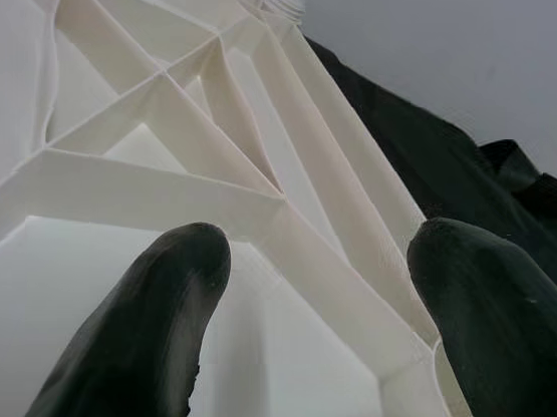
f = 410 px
From the surface at (435,241), how far is the surface at (109,223)?
Answer: 11.4 centimetres
I'd like to know the distance between the surface at (452,351) and the surface at (42,276).
Answer: 11.5 centimetres
distance from camera to the surface at (109,223)?
Answer: 14.9 centimetres
